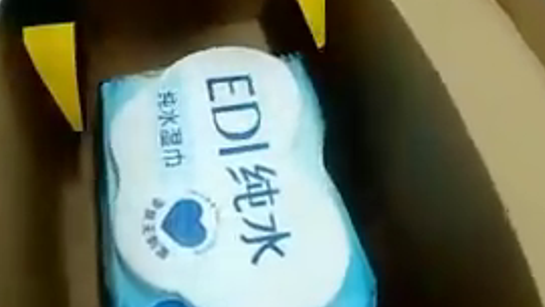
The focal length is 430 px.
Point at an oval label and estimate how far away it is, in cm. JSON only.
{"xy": [231, 239], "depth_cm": 12.8}
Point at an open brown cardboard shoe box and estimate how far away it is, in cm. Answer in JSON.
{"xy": [519, 148], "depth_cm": 13.4}
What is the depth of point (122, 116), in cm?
15.1
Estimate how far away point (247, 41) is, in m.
0.253
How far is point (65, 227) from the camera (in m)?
0.184
